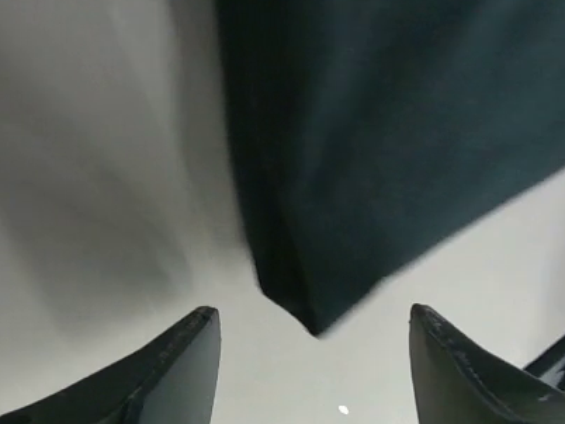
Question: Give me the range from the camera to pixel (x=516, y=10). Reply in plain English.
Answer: The camera is separated from pixel (x=516, y=10) by 15.0 cm.

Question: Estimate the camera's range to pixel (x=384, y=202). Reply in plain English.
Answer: The z-distance from the camera to pixel (x=384, y=202) is 15.8 cm.

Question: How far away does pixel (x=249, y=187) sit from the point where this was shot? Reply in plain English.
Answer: From the viewpoint of this photo, pixel (x=249, y=187) is 14.5 cm away.

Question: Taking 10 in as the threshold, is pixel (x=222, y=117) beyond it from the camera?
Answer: No.

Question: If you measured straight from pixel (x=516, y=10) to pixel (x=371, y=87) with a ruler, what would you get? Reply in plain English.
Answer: The estimated distance from pixel (x=371, y=87) to pixel (x=516, y=10) is 5.0 cm.

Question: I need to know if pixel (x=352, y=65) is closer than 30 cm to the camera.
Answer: Yes.

